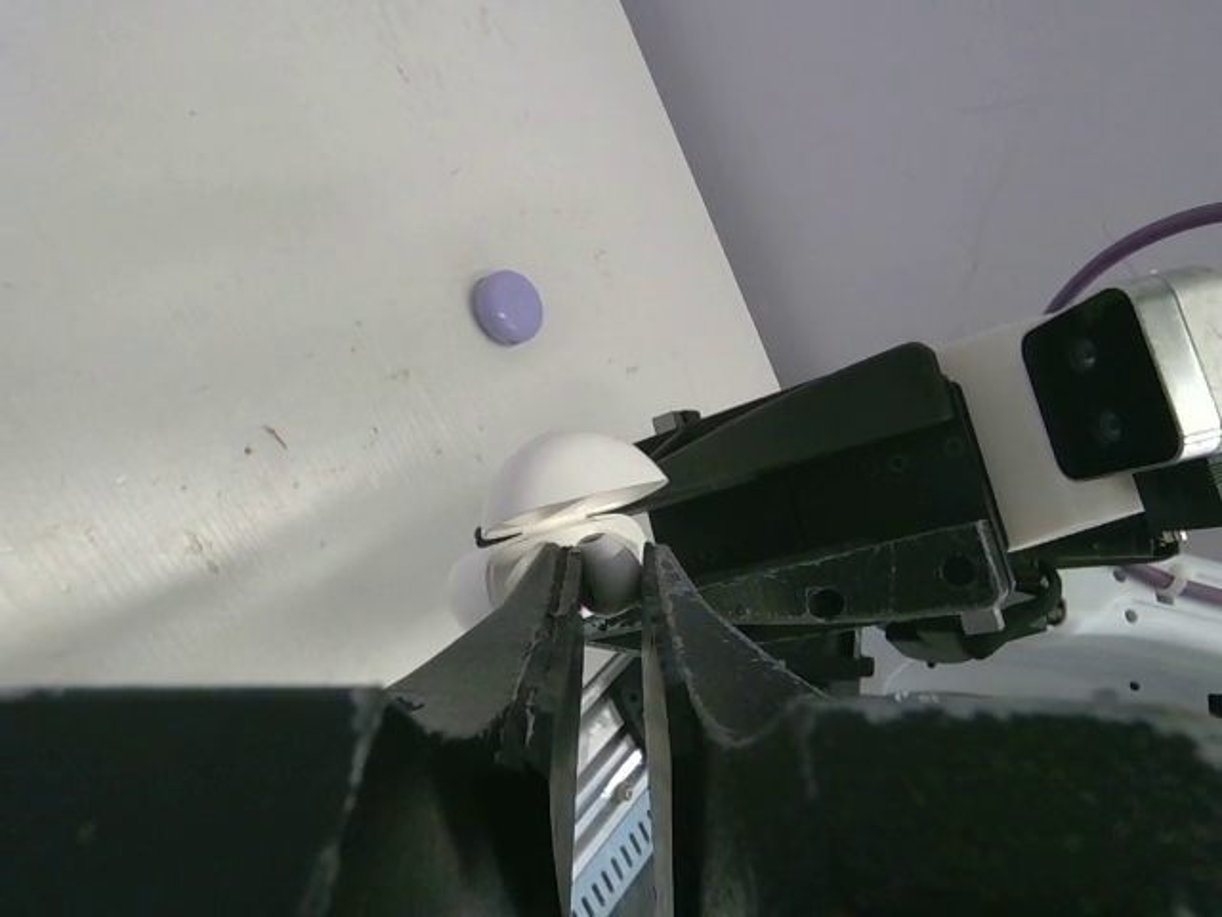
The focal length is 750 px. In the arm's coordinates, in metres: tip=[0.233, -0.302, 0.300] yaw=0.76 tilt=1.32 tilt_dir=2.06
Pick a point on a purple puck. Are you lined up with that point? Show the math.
Purple puck: pixel (506, 297)
Spot straight below the gripper: (612, 556)
Offset right in the image ~ 0.150 m (measured parallel to the ground, though from here the point appears left of the landing spot)
Offset up in the image ~ 0.232 m
Image right, in the arm's axes = (cos(yaw), sin(yaw)) = (cos(0.76), sin(0.76)) = (0.725, 0.689)
Image up, in the arm's axes = (-sin(yaw), cos(yaw)) = (-0.689, 0.725)
Move = offset right * image right + offset up * image up = 0.150 * (0.725, 0.689) + 0.232 * (-0.689, 0.725) = (-0.051, 0.272) m
Target = tip + move = (0.233, -0.302) + (-0.051, 0.272) = (0.182, -0.030) m
Distance to move = sqrt((-0.051)**2 + 0.272**2) = 0.277 m
Lined up (within 0.02 m)? 0.277 >= 0.02, so no
